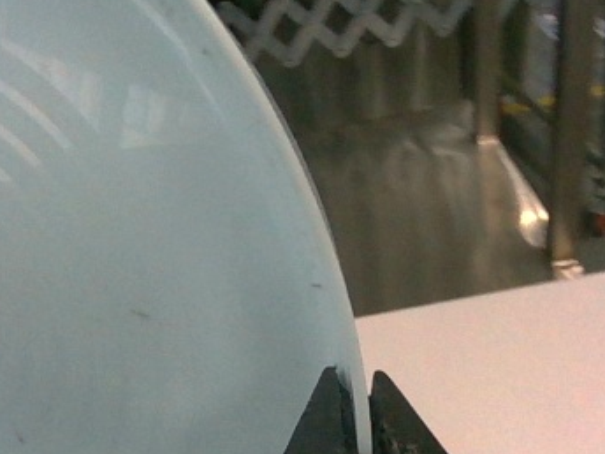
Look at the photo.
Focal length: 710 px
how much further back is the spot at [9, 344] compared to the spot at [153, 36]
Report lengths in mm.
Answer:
The extra depth of the spot at [9, 344] over the spot at [153, 36] is 33 millimetres.
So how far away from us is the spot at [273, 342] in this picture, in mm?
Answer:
From where the picture was taken, the spot at [273, 342] is about 103 millimetres away.
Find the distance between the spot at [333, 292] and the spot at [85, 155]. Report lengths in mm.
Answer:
Taking depth into account, the spot at [333, 292] and the spot at [85, 155] are 44 millimetres apart.
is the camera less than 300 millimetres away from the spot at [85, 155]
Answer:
yes
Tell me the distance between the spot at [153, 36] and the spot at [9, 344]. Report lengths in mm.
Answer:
The distance separating the spot at [153, 36] and the spot at [9, 344] is roughly 66 millimetres.
